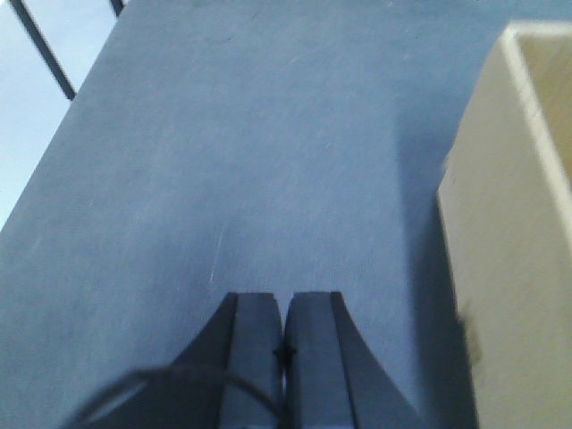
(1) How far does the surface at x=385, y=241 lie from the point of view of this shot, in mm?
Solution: The surface at x=385, y=241 sits about 442 mm away.
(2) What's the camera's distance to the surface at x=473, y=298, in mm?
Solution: 360 mm from the camera.
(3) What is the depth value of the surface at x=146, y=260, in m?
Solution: 0.444 m from the camera.
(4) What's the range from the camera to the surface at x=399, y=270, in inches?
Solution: About 16.7 in.
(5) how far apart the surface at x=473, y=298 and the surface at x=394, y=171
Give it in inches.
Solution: My estimate is 6.8 in.
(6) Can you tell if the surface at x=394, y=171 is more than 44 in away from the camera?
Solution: Nope.
